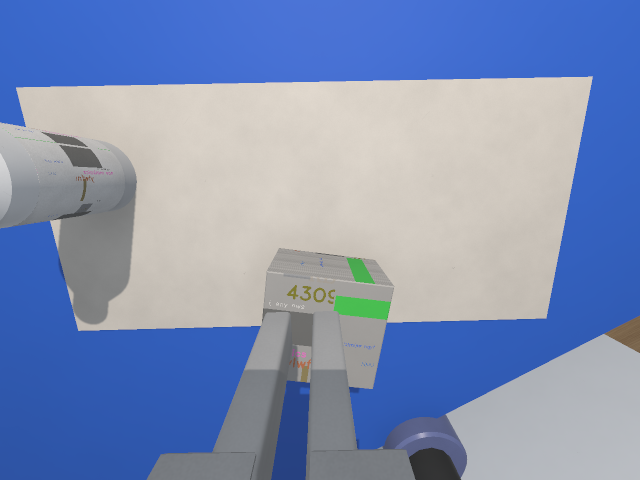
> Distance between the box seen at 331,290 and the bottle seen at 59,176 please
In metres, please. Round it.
0.19 m
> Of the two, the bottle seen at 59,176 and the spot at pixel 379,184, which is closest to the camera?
The bottle seen at 59,176
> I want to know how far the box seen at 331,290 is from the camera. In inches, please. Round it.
8 in
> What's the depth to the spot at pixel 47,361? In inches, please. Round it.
11 in
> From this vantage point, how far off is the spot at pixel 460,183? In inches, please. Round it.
10 in
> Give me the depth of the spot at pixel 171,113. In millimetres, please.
226 mm
